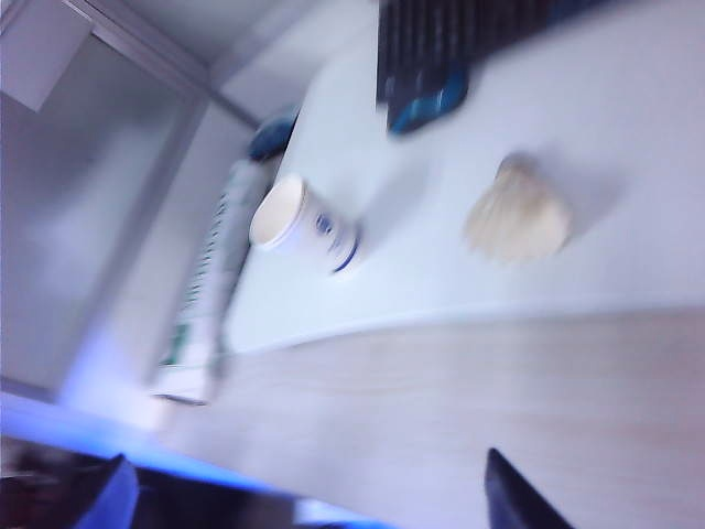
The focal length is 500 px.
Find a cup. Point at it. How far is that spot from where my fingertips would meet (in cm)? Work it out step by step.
Where the fingertips would meet: pixel (311, 458), depth ~ 9.6 cm
Cup: pixel (303, 227), depth ~ 42.8 cm
Ahead = object depth - fingertip depth = 42.8 - 9.6 = 33.2 cm
Right of the fingertips ~ -3.8 cm
Down from the fingertips ~ -6.7 cm
Straight-line distance = sqrt(ahead**2 + right**2 + down**2) = sqrt(33.2**2 + (-3.8)**2 + (-6.7)**2) = 34.1 cm
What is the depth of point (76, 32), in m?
0.796
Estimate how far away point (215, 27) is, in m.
0.800
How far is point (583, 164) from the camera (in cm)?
34.6
